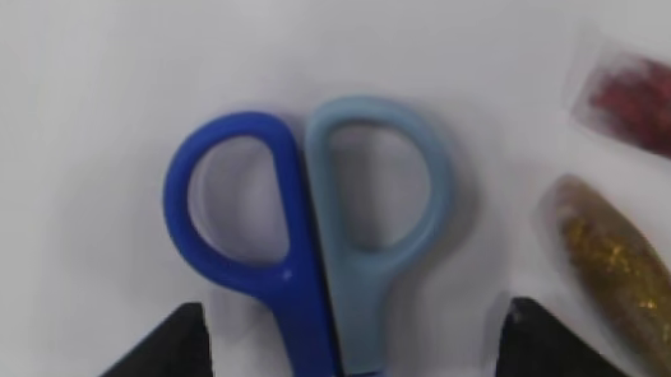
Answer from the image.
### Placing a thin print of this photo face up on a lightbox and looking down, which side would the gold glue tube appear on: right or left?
right

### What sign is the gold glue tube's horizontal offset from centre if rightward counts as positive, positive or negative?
positive

